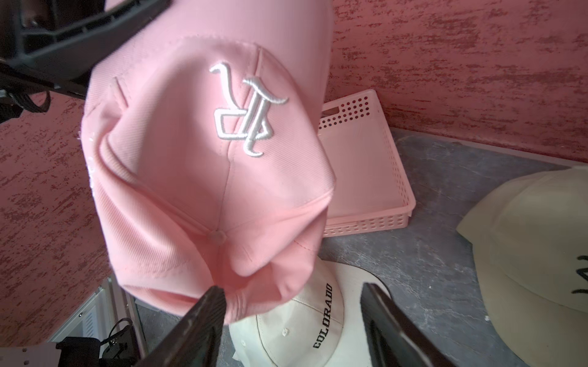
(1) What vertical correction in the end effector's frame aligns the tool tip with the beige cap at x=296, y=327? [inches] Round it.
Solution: Down by 7in
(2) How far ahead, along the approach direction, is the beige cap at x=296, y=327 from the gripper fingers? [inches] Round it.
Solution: 4in
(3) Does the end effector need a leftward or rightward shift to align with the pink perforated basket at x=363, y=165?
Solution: Right
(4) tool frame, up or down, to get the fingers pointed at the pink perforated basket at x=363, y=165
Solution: Down
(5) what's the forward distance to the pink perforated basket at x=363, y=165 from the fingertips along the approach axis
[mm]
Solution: 392mm
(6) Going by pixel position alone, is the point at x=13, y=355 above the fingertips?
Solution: No
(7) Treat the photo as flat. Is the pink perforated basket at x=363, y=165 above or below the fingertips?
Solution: Above
